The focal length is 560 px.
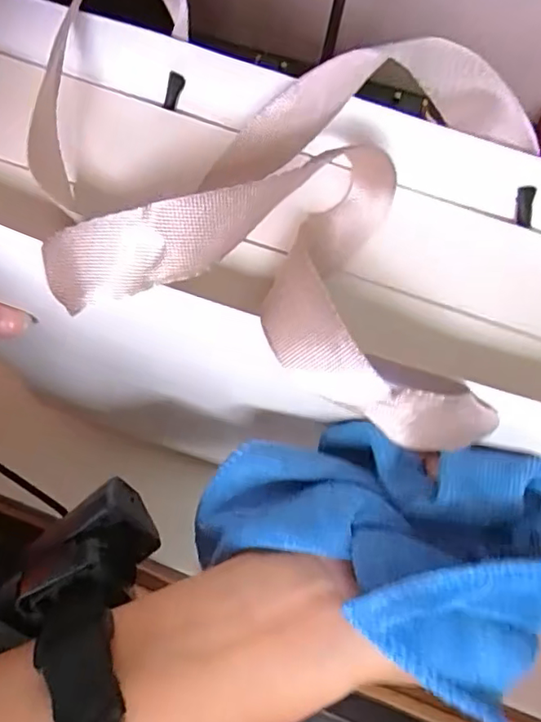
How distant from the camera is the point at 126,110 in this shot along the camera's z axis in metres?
0.206

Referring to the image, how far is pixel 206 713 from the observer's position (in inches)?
6.97

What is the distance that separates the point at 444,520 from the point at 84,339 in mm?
165

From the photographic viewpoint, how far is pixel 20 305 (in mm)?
229

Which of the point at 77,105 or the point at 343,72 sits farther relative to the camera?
the point at 77,105

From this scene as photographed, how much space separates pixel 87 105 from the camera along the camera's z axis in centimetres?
20.4

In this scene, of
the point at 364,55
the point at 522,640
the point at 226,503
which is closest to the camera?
the point at 364,55

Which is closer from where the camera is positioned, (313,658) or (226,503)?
(313,658)

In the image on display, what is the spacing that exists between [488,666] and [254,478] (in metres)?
0.105

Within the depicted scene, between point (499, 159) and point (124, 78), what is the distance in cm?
13.4

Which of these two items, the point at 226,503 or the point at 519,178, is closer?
the point at 519,178

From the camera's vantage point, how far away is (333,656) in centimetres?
18.1

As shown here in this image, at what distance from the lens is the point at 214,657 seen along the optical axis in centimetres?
18.2

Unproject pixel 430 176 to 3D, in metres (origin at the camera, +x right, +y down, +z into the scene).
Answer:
(0.056, -0.066, 0.208)

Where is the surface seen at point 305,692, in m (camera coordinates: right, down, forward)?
(0.010, 0.105, 0.180)

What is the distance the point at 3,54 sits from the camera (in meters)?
0.199

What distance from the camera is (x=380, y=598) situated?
0.168 meters

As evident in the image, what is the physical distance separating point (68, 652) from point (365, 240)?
0.170 metres

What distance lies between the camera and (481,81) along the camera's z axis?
18.9cm

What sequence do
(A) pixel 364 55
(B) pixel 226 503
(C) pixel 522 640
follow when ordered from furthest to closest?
(B) pixel 226 503
(C) pixel 522 640
(A) pixel 364 55

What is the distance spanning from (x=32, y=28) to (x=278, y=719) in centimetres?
24.4

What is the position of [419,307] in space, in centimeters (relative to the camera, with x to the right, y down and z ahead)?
(4.9, -1.8, 19.6)
